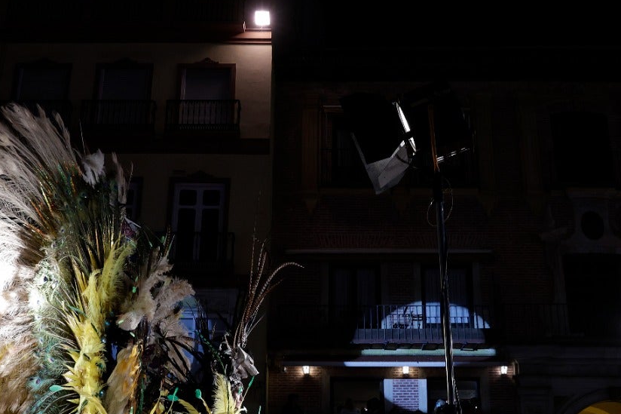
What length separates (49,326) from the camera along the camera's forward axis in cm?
495

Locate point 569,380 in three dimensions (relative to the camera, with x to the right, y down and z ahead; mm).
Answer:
(6421, 4289, 18716)

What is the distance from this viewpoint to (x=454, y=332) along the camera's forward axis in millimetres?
19136

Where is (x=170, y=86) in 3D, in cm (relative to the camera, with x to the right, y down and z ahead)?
(-362, -310, 2100)

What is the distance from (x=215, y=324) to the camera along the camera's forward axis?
57.5ft

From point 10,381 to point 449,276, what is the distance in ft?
54.7

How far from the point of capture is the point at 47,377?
15.7ft

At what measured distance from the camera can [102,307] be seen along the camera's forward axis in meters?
5.15

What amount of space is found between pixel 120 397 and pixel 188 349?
4.35 ft

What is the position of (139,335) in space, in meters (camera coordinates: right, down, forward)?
(-1.19, 0.90, 5.45)

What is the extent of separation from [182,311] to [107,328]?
140 centimetres

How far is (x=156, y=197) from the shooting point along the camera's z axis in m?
19.7

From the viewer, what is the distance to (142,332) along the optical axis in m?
5.48

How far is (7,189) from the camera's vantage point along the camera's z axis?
207 inches

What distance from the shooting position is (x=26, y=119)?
5369 millimetres

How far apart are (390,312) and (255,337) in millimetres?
3636
